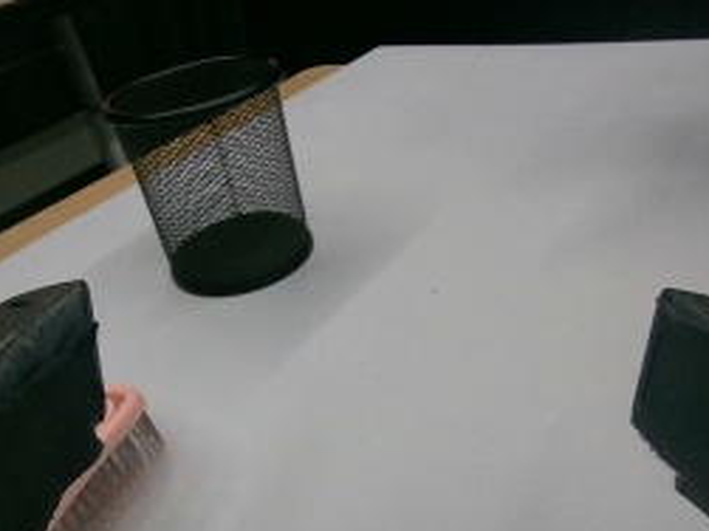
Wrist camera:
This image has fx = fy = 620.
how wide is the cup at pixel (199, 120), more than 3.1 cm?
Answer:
Yep.
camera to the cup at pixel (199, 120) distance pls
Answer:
27.0 cm.
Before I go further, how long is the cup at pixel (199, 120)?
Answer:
12.9 cm.
